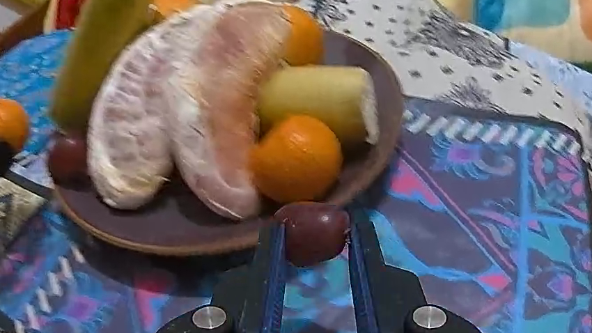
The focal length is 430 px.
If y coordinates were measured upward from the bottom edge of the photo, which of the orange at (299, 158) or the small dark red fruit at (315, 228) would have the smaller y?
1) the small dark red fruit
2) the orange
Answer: 1
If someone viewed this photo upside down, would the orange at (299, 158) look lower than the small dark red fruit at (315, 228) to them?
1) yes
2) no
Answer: 1
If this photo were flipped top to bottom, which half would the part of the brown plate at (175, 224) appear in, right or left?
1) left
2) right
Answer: 1
